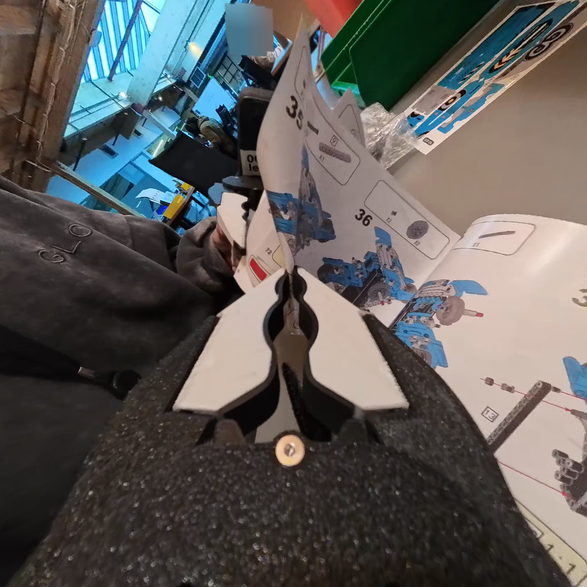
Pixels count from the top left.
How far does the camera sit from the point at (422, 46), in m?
Close to 0.338 meters.
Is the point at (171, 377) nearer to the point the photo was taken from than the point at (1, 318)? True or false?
True.
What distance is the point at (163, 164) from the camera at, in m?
That's 1.138 meters.
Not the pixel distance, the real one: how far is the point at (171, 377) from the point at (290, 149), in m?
~0.116 meters
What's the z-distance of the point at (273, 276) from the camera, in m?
It's about 0.121 meters away.
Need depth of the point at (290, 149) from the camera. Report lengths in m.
That's 0.124 meters.
